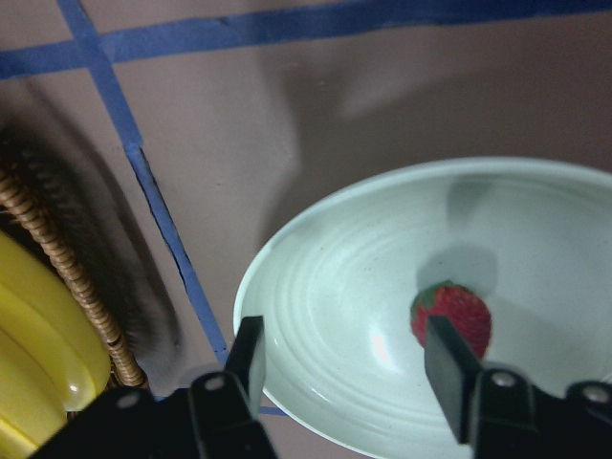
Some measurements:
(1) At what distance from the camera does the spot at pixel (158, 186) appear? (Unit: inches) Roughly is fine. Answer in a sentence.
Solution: The spot at pixel (158, 186) sits 7 inches from the camera.
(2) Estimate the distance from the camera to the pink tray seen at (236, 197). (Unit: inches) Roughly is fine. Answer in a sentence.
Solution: I can't find the pink tray in this picture.
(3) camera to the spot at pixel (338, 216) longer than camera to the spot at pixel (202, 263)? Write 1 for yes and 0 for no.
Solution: 0
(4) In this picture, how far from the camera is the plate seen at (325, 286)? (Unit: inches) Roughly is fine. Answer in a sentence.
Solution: The plate seen at (325, 286) sits 8 inches from the camera.
